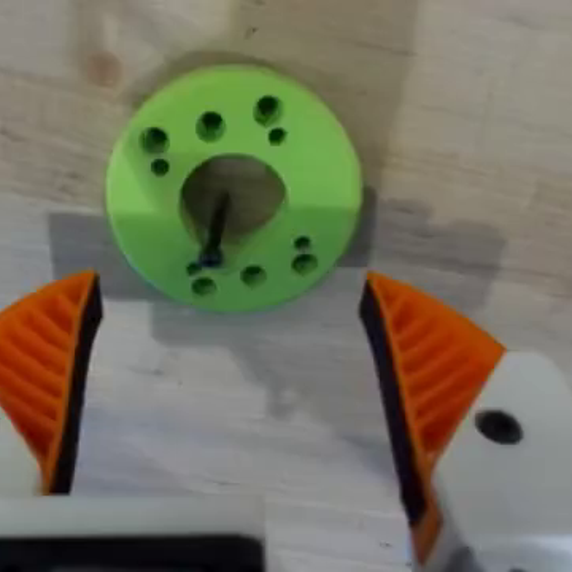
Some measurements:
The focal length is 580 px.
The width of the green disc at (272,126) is 8.7 centimetres.
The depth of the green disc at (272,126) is 18.7 centimetres.
